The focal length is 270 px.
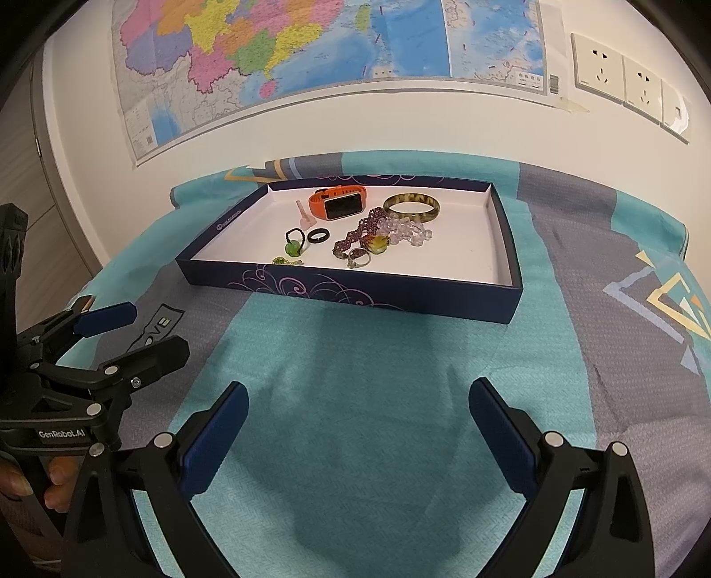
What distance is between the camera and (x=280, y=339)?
0.179m

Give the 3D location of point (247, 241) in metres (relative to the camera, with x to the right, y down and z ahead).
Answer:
(-0.123, -0.074, 0.282)

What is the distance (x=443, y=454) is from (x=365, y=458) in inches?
1.48

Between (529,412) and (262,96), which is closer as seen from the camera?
(529,412)

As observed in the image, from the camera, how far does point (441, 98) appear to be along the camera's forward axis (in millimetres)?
269

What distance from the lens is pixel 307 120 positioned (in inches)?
13.51

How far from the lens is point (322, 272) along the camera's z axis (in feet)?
0.577

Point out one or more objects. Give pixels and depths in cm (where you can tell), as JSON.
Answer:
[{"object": "orange watch", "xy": [340, 205], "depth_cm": 27.5}, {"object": "bangle", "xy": [411, 207]}, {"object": "dark tray", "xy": [401, 296], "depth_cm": 17.1}, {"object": "patterned bedspread", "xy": [378, 400], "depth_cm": 13.9}]

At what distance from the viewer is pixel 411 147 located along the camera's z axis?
0.332 m

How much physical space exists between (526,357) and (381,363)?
3.54 inches

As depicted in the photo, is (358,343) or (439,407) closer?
(439,407)

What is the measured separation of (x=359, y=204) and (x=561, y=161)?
298mm

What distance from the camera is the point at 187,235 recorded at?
1.125 feet

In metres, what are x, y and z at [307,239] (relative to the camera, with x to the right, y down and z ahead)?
(-0.050, -0.068, 0.263)

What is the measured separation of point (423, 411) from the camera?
130mm

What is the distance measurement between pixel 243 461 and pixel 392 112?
1.352 ft

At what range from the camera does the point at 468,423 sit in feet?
0.395

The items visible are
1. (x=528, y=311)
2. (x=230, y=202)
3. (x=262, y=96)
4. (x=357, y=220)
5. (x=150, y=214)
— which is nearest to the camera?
(x=528, y=311)
